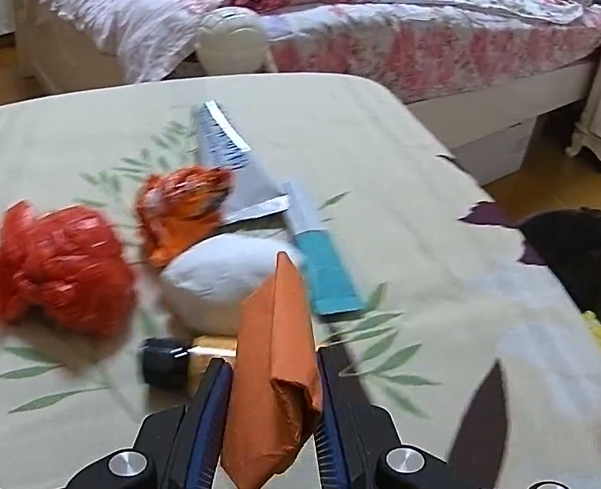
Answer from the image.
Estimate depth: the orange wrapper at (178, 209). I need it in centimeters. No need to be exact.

21 cm

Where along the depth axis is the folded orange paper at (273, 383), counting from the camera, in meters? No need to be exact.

0.09 m

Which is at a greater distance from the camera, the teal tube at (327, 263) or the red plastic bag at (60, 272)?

The teal tube

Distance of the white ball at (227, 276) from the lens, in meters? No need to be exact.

0.18 m

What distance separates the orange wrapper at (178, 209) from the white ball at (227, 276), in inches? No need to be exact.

2 in

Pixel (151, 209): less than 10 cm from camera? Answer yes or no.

No

